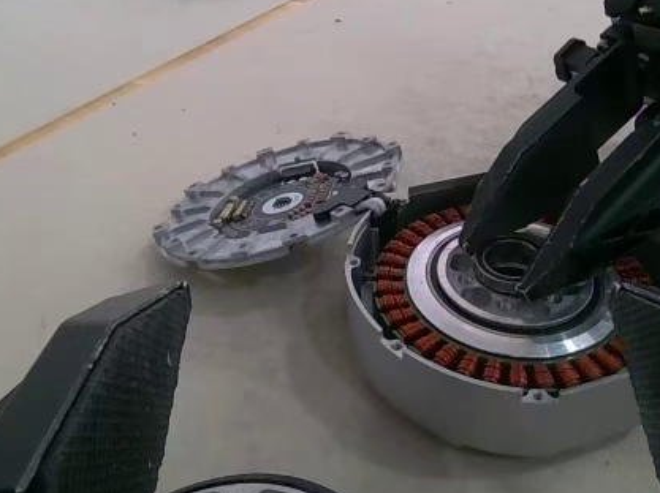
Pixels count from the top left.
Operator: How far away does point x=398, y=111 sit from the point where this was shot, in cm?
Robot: Roughly 31.4cm.
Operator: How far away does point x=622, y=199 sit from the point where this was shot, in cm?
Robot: Roughly 14.3cm.
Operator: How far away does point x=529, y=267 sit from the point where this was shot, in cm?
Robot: Roughly 15.7cm.
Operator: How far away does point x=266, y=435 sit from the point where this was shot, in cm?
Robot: Roughly 16.1cm.
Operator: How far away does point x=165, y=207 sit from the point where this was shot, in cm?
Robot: Roughly 26.0cm.
